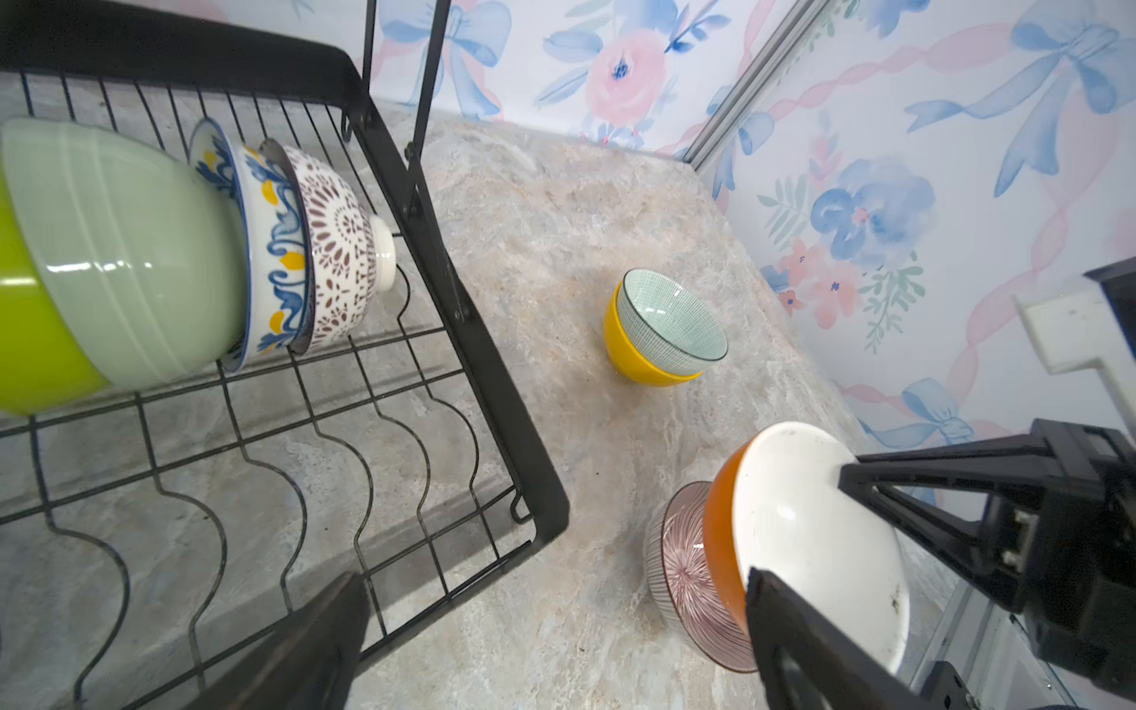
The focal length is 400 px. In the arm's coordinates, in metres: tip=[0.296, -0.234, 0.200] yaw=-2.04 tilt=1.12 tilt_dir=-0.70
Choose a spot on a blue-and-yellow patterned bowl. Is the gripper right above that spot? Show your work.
Blue-and-yellow patterned bowl: at (238, 171)
Where the gripper would land: (426, 624)
Gap right in the picture: about -0.129 m
Gap up in the picture: about 0.149 m
Picture right, in the arm's axes = (cos(yaw), sin(yaw)) = (cos(-2.04), sin(-2.04)) = (-0.452, -0.892)
Picture up, in the arm's axes = (-sin(yaw), cos(yaw)) = (0.892, -0.452)
Move = gap right * picture right + gap up * picture up = -0.129 * (-0.452, -0.892) + 0.149 * (0.892, -0.452) = (0.191, 0.048) m
Goal = tip + move = (0.296, -0.234) + (0.191, 0.048) = (0.487, -0.186) m
Length of the move = sqrt(0.191^2 + 0.048^2) = 0.197 m
Lined up (within 0.02 m)? 0.197 >= 0.02, so no
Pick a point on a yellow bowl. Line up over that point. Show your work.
Yellow bowl: at (633, 365)
Where the gripper would land: (426, 624)
Gap right in the picture: about 0.136 m
Gap up in the picture: about 0.180 m
Picture right, in the arm's axes = (cos(yaw), sin(yaw)) = (cos(-2.04), sin(-2.04)) = (-0.452, -0.892)
Picture up, in the arm's axes = (-sin(yaw), cos(yaw)) = (0.892, -0.452)
Move = gap right * picture right + gap up * picture up = 0.136 * (-0.452, -0.892) + 0.180 * (0.892, -0.452) = (0.099, -0.203) m
Goal = tip + move = (0.296, -0.234) + (0.099, -0.203) = (0.395, -0.437) m
Length of the move = sqrt(0.099^2 + (-0.203)^2) = 0.226 m
Lined up before the move (within 0.02 m)? 0.226 >= 0.02, so no
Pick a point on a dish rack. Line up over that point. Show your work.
Dish rack: at (171, 494)
Where the gripper would land: (426, 624)
Gap right in the picture: about -0.138 m
Gap up in the picture: about 0.050 m
Picture right, in the arm's axes = (cos(yaw), sin(yaw)) = (cos(-2.04), sin(-2.04)) = (-0.452, -0.892)
Picture up, in the arm's axes = (-sin(yaw), cos(yaw)) = (0.892, -0.452)
Move = gap right * picture right + gap up * picture up = -0.138 * (-0.452, -0.892) + 0.050 * (0.892, -0.452) = (0.107, 0.100) m
Goal = tip + move = (0.296, -0.234) + (0.107, 0.100) = (0.403, -0.134) m
Length of the move = sqrt(0.107^2 + 0.100^2) = 0.146 m
Lined up before the move (within 0.02 m)? 0.146 >= 0.02, so no
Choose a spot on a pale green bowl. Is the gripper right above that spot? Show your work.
Pale green bowl: at (132, 232)
Where the gripper would land: (426, 624)
Gap right in the picture: about -0.151 m
Gap up in the picture: about 0.113 m
Picture right, in the arm's axes = (cos(yaw), sin(yaw)) = (cos(-2.04), sin(-2.04)) = (-0.452, -0.892)
Picture up, in the arm's axes = (-sin(yaw), cos(yaw)) = (0.892, -0.452)
Move = gap right * picture right + gap up * picture up = -0.151 * (-0.452, -0.892) + 0.113 * (0.892, -0.452) = (0.169, 0.084) m
Goal = tip + move = (0.296, -0.234) + (0.169, 0.084) = (0.465, -0.150) m
Length of the move = sqrt(0.169^2 + 0.084^2) = 0.189 m
Lined up (within 0.02 m)? 0.189 >= 0.02, so no
